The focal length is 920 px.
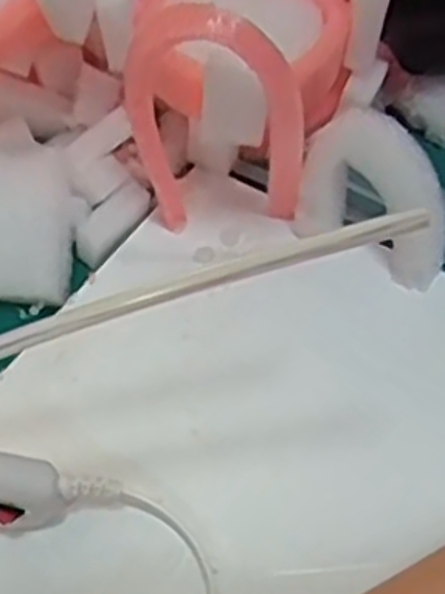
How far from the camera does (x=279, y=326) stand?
438 mm

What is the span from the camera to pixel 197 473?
395 millimetres

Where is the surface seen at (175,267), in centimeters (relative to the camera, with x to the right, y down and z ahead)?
(-2.4, -1.4, 47.4)

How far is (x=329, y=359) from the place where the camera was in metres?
0.43

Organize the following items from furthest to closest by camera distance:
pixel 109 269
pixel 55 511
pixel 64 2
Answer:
pixel 109 269
pixel 64 2
pixel 55 511

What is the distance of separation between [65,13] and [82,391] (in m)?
0.17

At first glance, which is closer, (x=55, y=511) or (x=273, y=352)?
(x=55, y=511)

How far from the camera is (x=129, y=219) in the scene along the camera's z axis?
0.48m

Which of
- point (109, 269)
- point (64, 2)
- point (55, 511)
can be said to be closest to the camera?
point (55, 511)

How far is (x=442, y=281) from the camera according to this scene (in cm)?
45.0

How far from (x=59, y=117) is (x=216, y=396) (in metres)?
0.19

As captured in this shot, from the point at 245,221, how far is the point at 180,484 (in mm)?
155

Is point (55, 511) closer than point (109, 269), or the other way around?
point (55, 511)

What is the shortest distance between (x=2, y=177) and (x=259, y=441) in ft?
0.59

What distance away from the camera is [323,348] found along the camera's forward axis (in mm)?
435

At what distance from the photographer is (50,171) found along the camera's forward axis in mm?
464

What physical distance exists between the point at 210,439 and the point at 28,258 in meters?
0.13

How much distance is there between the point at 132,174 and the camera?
48.6 cm

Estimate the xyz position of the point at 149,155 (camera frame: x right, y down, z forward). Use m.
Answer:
(-0.035, -0.066, 0.448)

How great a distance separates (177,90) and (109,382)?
14.1cm

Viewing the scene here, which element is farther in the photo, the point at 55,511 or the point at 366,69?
the point at 366,69

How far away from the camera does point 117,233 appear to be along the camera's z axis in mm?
477

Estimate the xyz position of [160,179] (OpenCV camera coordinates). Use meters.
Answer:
(-0.030, -0.057, 0.462)
